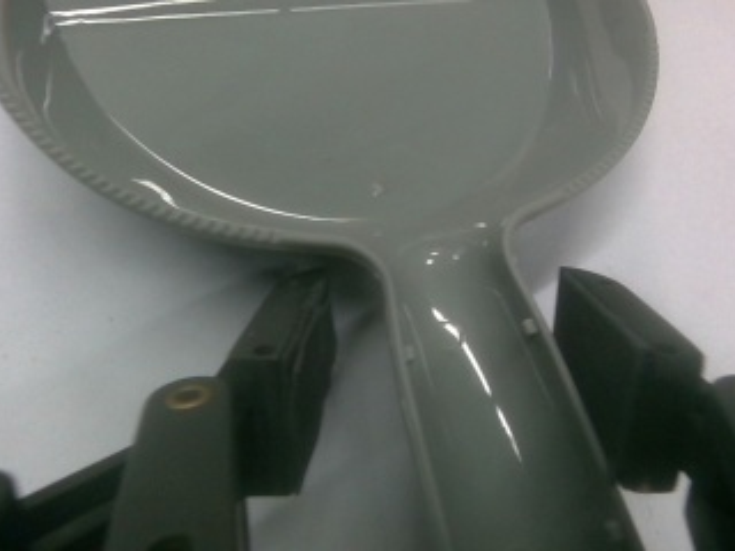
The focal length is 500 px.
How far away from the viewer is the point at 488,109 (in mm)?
162

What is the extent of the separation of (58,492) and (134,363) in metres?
0.059

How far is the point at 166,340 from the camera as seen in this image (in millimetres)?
122

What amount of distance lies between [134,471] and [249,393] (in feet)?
0.061

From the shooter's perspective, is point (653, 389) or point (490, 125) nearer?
point (653, 389)

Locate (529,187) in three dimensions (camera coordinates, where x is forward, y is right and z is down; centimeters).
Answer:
(13.7, 4.5, -2.5)

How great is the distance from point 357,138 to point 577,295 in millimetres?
84

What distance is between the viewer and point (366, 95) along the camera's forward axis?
159 millimetres

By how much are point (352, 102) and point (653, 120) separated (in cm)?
10.3

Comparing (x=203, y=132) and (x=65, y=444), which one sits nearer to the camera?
(x=65, y=444)

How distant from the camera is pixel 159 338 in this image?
12.2 cm

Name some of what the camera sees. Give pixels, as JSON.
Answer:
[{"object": "handle", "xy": [483, 389]}]

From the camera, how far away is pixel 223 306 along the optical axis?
12.6 centimetres

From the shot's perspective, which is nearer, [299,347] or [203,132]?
[299,347]

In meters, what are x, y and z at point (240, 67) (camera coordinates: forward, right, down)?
(0.157, -0.039, -0.065)

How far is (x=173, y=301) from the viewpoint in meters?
0.126

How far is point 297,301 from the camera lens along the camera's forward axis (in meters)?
0.089

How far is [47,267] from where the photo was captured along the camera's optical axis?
12.8 cm
